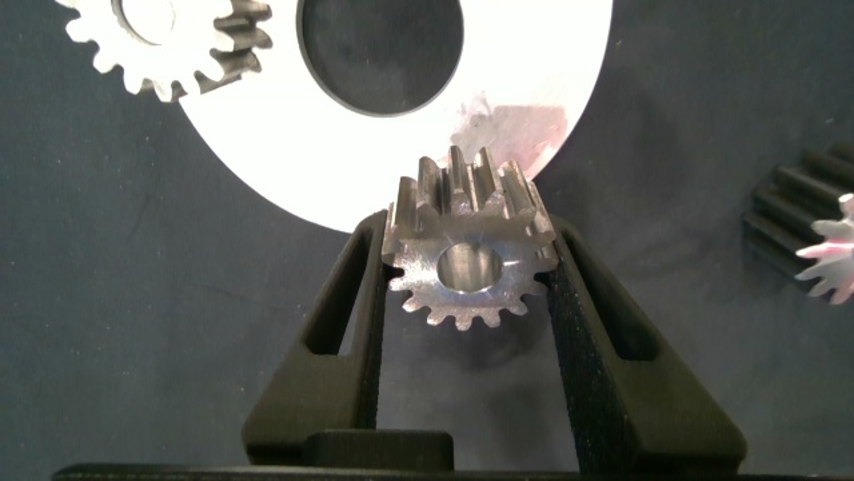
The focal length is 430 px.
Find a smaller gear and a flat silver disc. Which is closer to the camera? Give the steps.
Smaller gear: pixel (465, 267), depth ≈ 11.2 cm
Flat silver disc: pixel (574, 67), depth ≈ 13.6 cm
Comparison: 11.2 < 13.6
Answer: smaller gear
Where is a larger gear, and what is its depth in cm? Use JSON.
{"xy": [827, 229], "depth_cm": 13.8}
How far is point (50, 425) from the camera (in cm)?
22.0
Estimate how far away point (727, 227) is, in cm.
17.1
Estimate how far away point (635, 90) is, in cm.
14.5
